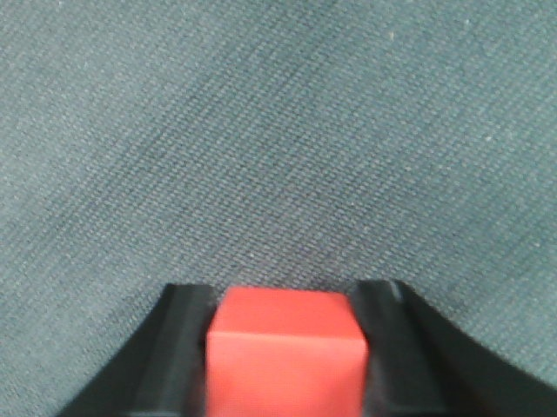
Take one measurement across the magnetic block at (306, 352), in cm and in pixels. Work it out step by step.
True size ≈ 3.3 cm
Edges: (206, 352), (368, 352)
Size in the image = 368 - 206 = 162 px
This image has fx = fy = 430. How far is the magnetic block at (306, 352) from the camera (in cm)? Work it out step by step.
Depth = focal length × true size / size in the image = 430 × 3.3 / 162 = 8.8 cm
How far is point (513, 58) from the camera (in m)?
0.114
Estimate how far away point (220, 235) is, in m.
0.119
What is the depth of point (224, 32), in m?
0.118
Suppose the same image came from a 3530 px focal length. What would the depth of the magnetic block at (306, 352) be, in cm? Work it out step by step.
Depth = focal length × true size / size in the image = 3530 × 3.3 / 162 = 71.9 cm
